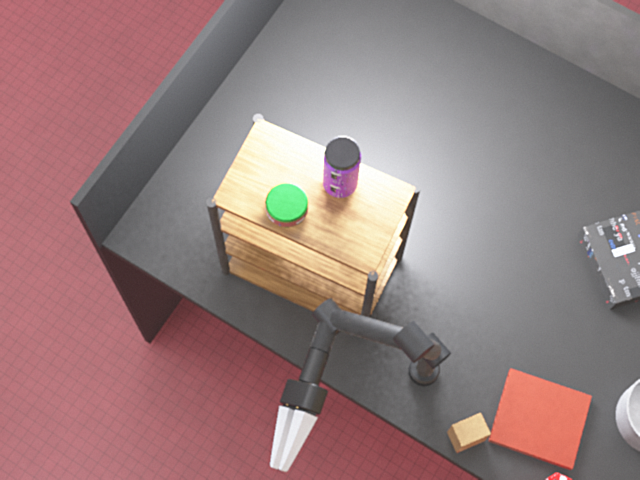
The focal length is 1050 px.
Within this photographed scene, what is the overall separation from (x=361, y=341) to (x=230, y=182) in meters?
0.553

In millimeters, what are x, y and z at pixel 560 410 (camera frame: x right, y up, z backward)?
(541, -383, -2361)

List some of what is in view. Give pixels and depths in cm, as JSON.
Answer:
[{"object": "can", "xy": [286, 204], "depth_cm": 205.3}]

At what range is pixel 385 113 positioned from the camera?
264.1 centimetres

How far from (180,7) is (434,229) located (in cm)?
167.5

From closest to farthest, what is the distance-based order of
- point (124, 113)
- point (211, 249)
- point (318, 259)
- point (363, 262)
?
1. point (363, 262)
2. point (318, 259)
3. point (211, 249)
4. point (124, 113)

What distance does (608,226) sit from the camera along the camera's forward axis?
8.153 ft

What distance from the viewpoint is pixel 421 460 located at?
3221 millimetres

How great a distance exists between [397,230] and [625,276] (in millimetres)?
598

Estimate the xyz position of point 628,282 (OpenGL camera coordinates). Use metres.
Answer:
(0.716, -0.099, -2.437)

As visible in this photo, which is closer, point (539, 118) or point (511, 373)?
point (511, 373)

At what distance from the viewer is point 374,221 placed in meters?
2.081

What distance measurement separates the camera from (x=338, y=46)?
2.707 metres

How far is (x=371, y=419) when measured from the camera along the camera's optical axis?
326.3 cm

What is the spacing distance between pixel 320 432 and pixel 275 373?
23.3 cm

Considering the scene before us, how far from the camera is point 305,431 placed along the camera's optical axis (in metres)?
2.025

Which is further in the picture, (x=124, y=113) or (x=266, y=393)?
(x=124, y=113)

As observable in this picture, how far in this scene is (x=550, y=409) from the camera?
92.96 inches
